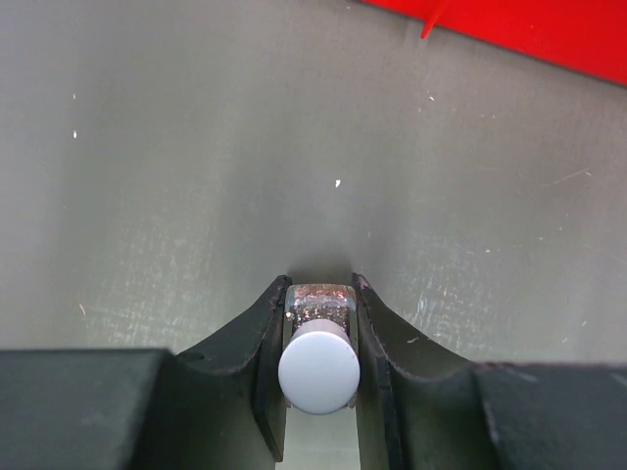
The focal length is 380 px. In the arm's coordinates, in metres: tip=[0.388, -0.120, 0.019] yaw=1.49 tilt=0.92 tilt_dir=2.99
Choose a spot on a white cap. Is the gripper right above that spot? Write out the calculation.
White cap: at (318, 366)
Spot straight below the gripper: (320, 284)
Gap right in the picture: about -0.005 m
Gap up in the picture: about -0.013 m
Picture right, in the arm's axes = (cos(yaw), sin(yaw)) = (cos(1.49), sin(1.49)) = (0.081, 0.997)
Picture up, in the arm's axes = (-sin(yaw), cos(yaw)) = (-0.997, 0.081)
Move = gap right * picture right + gap up * picture up = -0.005 * (0.081, 0.997) + (-0.013) * (-0.997, 0.081) = (0.013, -0.006) m
Goal = tip + move = (0.388, -0.120) + (0.013, -0.006) = (0.401, -0.126) m
Distance to move = sqrt(0.013^2 + (-0.006)^2) = 0.014 m
Lined up (within 0.02 m)? 0.014 < 0.02, so yes
